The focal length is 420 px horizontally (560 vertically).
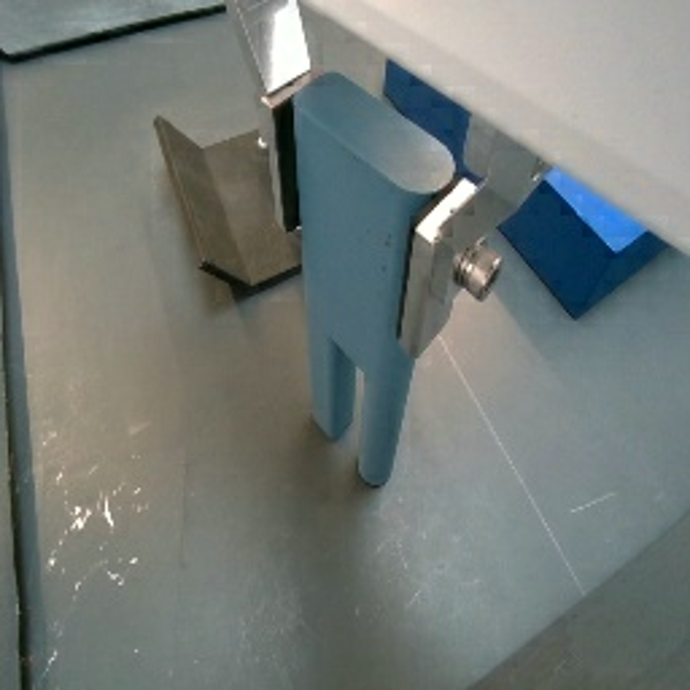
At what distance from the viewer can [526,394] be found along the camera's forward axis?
10.19 inches

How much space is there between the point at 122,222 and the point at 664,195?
33.0 cm

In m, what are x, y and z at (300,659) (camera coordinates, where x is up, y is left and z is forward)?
(-0.111, 0.017, 0.196)

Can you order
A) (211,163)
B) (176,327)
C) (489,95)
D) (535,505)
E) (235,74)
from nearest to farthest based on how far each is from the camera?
(489,95), (535,505), (176,327), (211,163), (235,74)

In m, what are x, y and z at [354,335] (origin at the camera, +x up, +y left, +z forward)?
(0.003, -0.007, 0.164)

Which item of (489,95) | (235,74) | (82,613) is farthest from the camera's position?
(235,74)

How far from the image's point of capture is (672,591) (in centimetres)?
19.1

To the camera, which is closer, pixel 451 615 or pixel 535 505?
pixel 451 615

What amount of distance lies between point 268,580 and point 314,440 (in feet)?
0.201

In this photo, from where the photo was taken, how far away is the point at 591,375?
0.872 ft

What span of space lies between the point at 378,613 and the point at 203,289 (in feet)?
0.616

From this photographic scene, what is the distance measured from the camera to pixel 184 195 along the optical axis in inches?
10.72

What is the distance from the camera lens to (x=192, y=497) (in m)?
0.227

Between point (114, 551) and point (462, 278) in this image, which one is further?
point (114, 551)

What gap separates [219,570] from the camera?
211 millimetres

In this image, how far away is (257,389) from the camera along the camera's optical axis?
25.6 centimetres

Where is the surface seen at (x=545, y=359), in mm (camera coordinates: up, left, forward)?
(-7, -135, 270)

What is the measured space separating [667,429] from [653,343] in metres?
0.049

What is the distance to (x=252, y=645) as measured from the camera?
0.648 feet

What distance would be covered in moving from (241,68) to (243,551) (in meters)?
0.337

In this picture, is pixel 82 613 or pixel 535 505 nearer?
pixel 82 613

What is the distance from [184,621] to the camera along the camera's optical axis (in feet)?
0.659

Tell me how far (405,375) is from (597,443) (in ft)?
0.504
